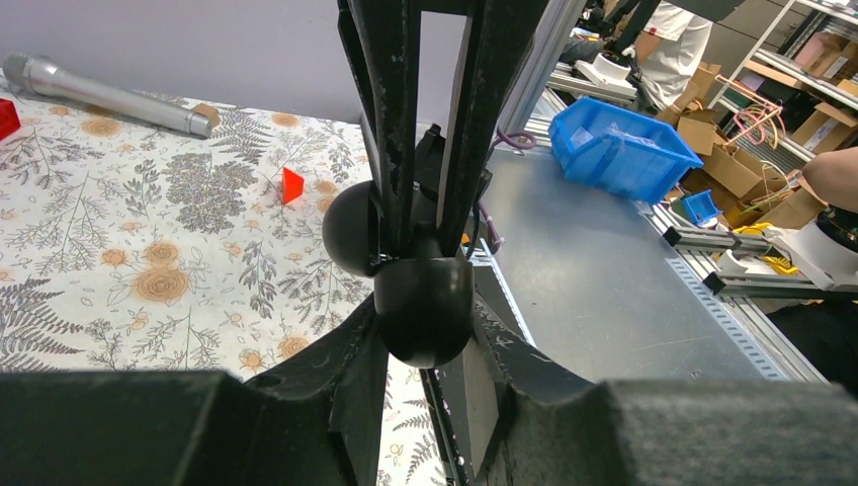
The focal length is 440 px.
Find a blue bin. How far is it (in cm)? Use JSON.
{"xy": [632, 166], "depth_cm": 79.0}
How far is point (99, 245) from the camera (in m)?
0.415
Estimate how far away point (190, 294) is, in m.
0.406
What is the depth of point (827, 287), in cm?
75.0
